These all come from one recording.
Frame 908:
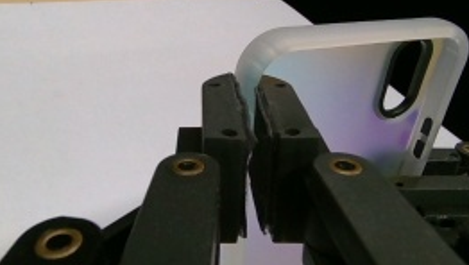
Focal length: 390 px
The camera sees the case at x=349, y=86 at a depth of 16 cm.
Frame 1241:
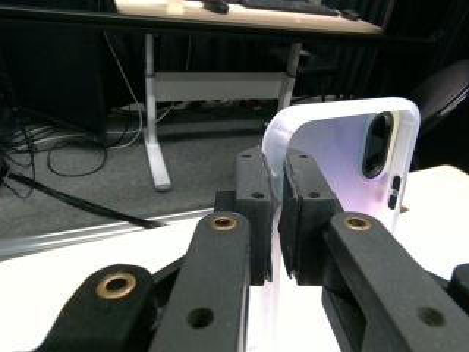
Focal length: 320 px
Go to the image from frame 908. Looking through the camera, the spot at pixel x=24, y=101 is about 29 cm away.
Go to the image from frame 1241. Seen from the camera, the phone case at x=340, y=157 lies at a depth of 16 cm.
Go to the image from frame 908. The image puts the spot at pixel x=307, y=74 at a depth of 14 cm.
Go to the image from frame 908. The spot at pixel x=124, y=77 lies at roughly 36 cm from the camera.
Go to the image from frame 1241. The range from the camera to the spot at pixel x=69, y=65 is 137 cm.
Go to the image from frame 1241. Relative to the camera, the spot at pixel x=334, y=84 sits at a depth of 239 cm.
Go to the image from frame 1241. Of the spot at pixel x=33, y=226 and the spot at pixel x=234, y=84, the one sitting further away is the spot at pixel x=234, y=84.
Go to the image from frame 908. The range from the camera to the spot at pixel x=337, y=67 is 15 cm.
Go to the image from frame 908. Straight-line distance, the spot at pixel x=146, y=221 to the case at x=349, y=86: 12 cm.
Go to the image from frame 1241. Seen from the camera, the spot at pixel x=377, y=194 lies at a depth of 18 cm.
